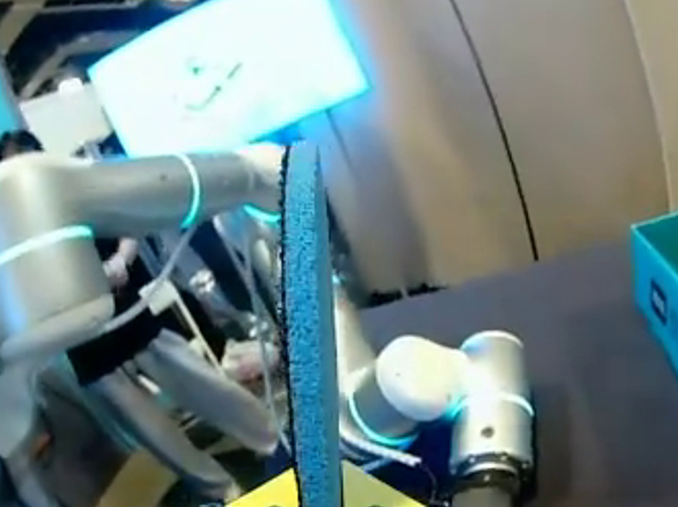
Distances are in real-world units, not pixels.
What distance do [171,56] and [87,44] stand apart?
13.124 feet

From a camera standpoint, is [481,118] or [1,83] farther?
[1,83]

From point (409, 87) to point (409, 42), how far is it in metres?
0.207

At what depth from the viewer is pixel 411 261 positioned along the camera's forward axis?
223.1cm

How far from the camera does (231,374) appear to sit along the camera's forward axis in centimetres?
231.9

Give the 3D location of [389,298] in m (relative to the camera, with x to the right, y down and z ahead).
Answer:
(0.284, 0.252, 2.412)

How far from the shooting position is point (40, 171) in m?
0.327

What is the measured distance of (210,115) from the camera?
166.8cm

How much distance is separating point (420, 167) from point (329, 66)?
2.033ft

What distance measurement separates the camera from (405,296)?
2.353 meters

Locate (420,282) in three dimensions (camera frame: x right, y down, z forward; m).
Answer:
(0.431, 0.148, 2.264)

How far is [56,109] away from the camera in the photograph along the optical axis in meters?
2.831

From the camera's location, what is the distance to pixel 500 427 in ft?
1.344

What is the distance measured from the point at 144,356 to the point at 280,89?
1.162 metres

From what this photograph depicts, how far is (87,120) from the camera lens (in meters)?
3.093

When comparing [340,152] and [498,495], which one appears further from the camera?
[340,152]
